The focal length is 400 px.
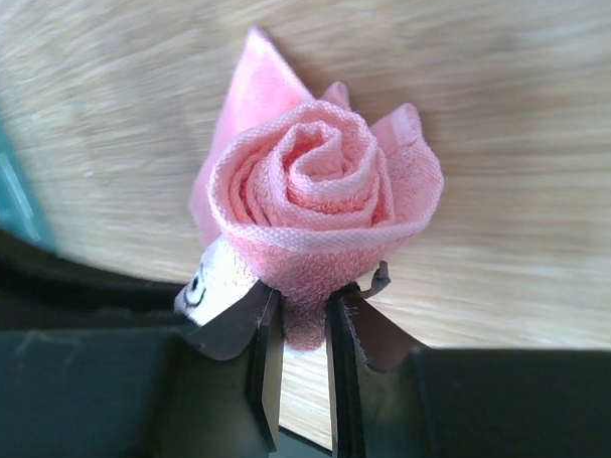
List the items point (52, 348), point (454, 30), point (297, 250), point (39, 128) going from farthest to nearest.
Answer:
1. point (39, 128)
2. point (454, 30)
3. point (297, 250)
4. point (52, 348)

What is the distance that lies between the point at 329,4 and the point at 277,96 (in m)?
0.041

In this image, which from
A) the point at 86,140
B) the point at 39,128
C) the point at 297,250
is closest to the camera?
the point at 297,250

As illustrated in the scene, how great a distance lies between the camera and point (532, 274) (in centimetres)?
14.4

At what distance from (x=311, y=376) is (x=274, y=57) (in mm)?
192

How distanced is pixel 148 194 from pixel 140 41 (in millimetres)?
104

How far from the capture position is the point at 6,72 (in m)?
0.347

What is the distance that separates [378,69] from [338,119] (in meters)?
0.040

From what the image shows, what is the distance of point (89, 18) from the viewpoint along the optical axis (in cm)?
24.5

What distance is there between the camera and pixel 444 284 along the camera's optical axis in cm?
16.9

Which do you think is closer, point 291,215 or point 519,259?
point 291,215

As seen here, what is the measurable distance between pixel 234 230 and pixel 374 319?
43mm

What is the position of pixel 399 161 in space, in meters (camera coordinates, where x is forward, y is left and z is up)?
(0.130, -0.031, 0.022)

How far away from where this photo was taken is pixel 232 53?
189 millimetres

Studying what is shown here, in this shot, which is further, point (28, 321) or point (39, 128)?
point (39, 128)

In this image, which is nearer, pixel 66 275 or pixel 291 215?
pixel 291 215

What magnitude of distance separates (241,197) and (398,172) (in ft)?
0.171

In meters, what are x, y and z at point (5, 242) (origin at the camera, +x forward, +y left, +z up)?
(0.151, 0.114, -0.005)

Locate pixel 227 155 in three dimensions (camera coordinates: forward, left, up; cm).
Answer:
(11.6, 2.3, 2.2)

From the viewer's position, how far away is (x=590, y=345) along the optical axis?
142 mm

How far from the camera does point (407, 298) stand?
7.23 inches

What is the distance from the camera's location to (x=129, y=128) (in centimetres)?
26.7

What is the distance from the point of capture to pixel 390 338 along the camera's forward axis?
0.081 metres
